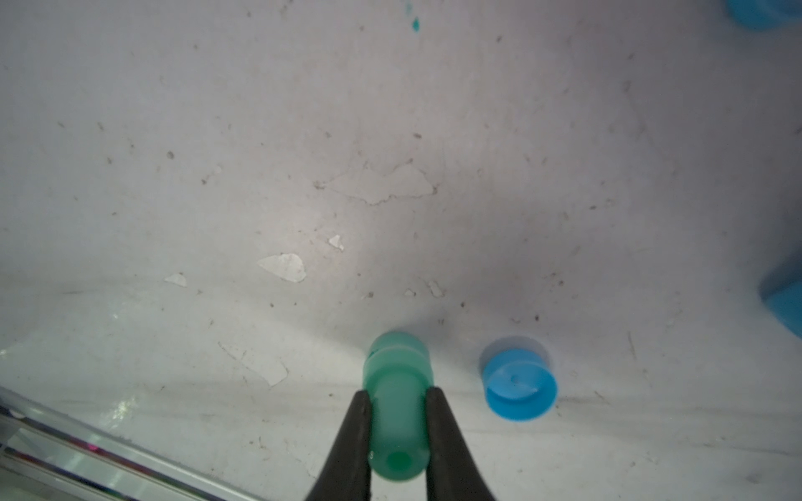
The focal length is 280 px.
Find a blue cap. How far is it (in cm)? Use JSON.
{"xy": [519, 380], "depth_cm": 11.0}
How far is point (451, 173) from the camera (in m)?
0.092
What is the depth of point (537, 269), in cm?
9.9
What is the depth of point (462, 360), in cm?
11.3
